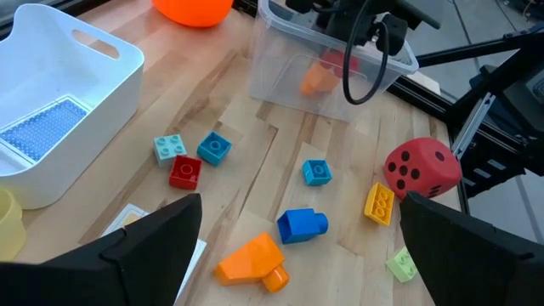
[request] If a hook dragged the pink-red die located at 422,168 horizontally until it lined up with the picture's centre, would it move left or right?
(1) left
(2) right
[reply] 1
[request] If each object's y is its pixel distance from the top edge of the image, which is nearer zero, the blue brick located at 303,223 or the red plastic two-stud brick located at 184,174?
(1) the blue brick
(2) the red plastic two-stud brick
[reply] 2
[request] From the camera's view, which way, left or right, would the gripper need to slide to meet the pink-red die located at 422,168?
(1) left
(2) right
[reply] 2
[request] A hand sweeping in sideways from the right side of the frame would come level with which one first, the red plastic two-stud brick located at 184,174 or the blue brick located at 303,223?
(1) the red plastic two-stud brick
(2) the blue brick
[reply] 2
[request] When a scanner sweeps this picture from top to bottom, does it reach the blue brick located at 303,223 earlier than the pink-red die located at 422,168?
(1) yes
(2) no
[reply] 2
[request] Viewing this image upside down (turned, not mirrored), which side of the red plastic two-stud brick located at 184,174 is the blue brick located at 303,223 on, left or right?
(1) right
(2) left
[reply] 2
